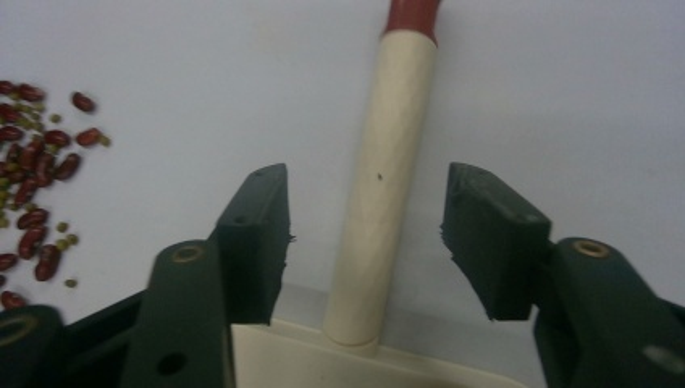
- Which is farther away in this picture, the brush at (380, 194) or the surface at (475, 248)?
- The brush at (380, 194)
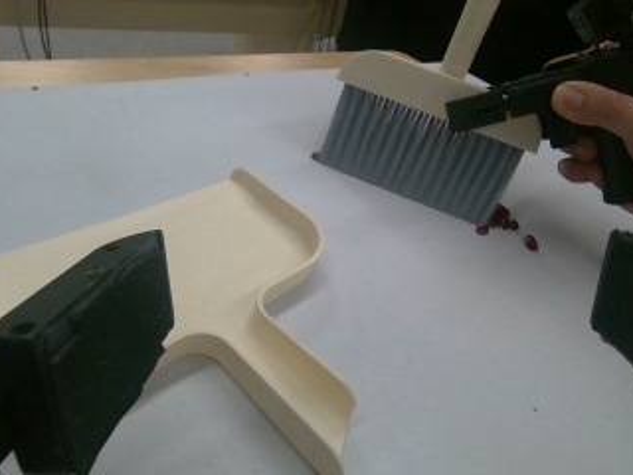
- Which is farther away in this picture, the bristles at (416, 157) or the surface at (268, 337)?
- The bristles at (416, 157)
